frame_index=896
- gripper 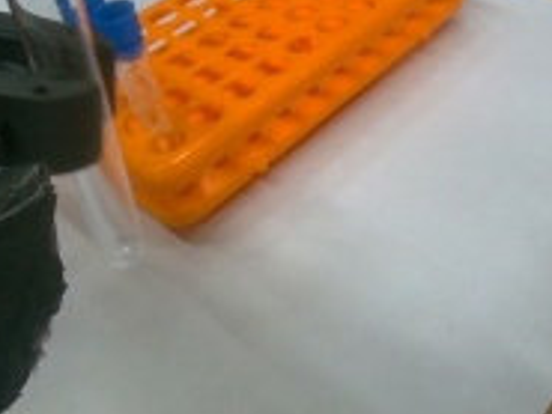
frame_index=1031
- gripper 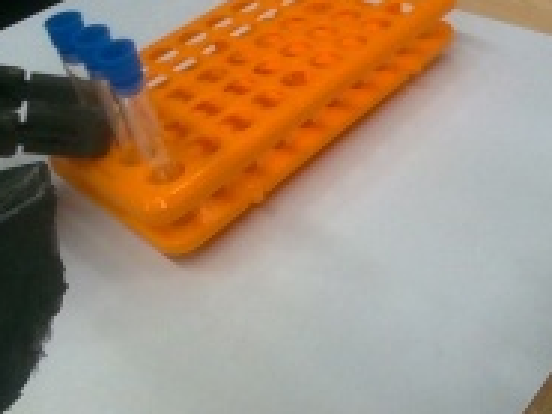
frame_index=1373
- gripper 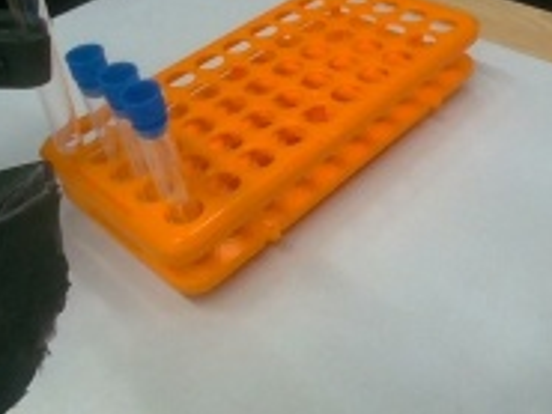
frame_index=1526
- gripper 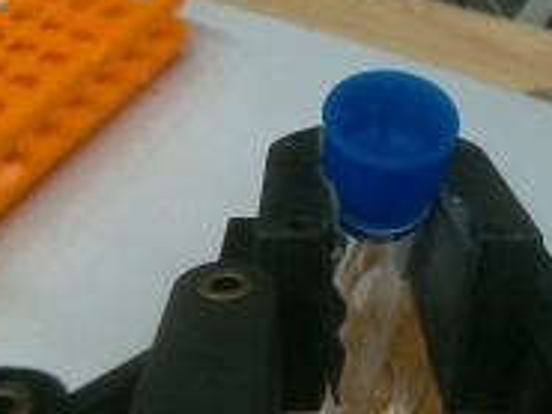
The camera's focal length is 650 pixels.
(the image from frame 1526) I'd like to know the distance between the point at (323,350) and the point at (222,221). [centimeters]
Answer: The actual distance between the point at (323,350) and the point at (222,221) is close to 22.3 cm.
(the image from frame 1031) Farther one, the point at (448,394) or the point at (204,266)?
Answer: Between the point at (448,394) and the point at (204,266), the one lying at greater depth is the point at (204,266).
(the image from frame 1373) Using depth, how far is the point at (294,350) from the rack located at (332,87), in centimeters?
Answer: From the point at (294,350) to the rack located at (332,87) it is 14.1 cm.
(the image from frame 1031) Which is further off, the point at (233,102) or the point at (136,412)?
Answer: As for the point at (233,102) and the point at (136,412), the farther away is the point at (233,102).
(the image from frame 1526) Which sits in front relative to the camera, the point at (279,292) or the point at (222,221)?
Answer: When the point at (279,292) and the point at (222,221) are compared by distance to the camera, the closer is the point at (279,292).
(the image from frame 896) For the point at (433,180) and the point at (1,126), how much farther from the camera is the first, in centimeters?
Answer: The distance from the camera to the point at (433,180) exceeds that to the point at (1,126) by 17.3 cm.
